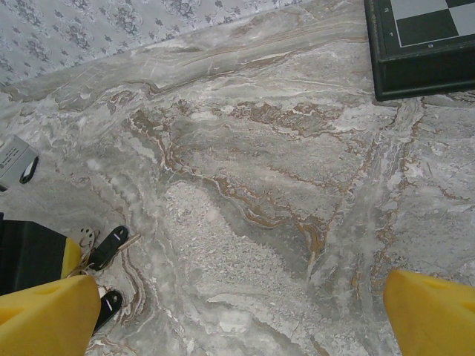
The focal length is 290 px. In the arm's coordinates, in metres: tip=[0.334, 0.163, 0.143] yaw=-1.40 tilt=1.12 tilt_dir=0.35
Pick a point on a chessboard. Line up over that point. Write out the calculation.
Chessboard: at (423, 38)
Going straight down, the gripper lands at: (310, 341)
Error right in the image ≈ 0.136 m
Error up in the image ≈ 0.206 m
Image right, in the arm's axes = (cos(yaw), sin(yaw)) = (cos(-1.40), sin(-1.40)) = (0.170, -0.985)
Image up, in the arm's axes = (-sin(yaw), cos(yaw)) = (0.985, 0.170)
Move = error right × image right + error up × image up = 0.136 × (0.170, -0.985) + 0.206 × (0.985, 0.170) = (0.226, -0.099) m
Target = tip + move = (0.334, 0.163) + (0.226, -0.099) = (0.560, 0.064) m
Length of the move = √(0.226² + (-0.099)²) = 0.247 m
Lined up already (within 0.02 m)? 0.247 ≥ 0.02, so no
